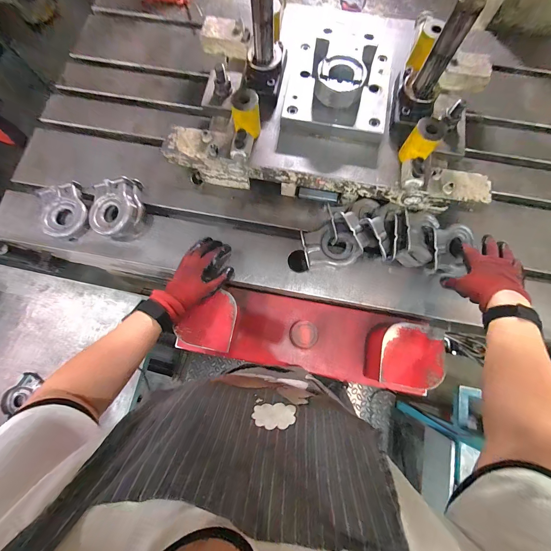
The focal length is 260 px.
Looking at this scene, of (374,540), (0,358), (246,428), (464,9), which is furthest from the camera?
(0,358)

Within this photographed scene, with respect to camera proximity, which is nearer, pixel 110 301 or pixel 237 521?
pixel 237 521

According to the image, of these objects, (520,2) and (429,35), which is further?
(520,2)

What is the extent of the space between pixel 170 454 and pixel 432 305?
0.545m

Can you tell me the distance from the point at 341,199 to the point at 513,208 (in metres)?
0.489

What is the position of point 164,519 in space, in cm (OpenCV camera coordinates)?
(-7.2, 15.8, 17.0)

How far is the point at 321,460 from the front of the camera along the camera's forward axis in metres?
0.223

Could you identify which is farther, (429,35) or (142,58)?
(142,58)

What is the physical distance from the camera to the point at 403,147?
20.02 inches

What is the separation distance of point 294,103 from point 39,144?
0.629m

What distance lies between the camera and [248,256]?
1.919 feet

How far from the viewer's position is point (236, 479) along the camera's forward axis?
0.675 ft

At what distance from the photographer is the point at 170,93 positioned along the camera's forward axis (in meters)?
0.673

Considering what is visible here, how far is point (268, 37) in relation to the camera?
18.78 inches

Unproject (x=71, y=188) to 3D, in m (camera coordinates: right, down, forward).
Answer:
(-0.464, -0.197, 0.599)

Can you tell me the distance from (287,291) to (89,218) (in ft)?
1.514

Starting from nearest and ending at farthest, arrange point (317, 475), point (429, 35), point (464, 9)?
point (317, 475) → point (464, 9) → point (429, 35)

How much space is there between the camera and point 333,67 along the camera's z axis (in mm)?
494

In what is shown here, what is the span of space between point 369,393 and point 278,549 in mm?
1255

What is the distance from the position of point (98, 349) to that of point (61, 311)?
2.526 ft

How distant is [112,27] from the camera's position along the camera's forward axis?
72.8 centimetres

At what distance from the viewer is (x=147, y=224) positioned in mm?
596

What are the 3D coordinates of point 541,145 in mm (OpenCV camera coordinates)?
(649, -317, 643)
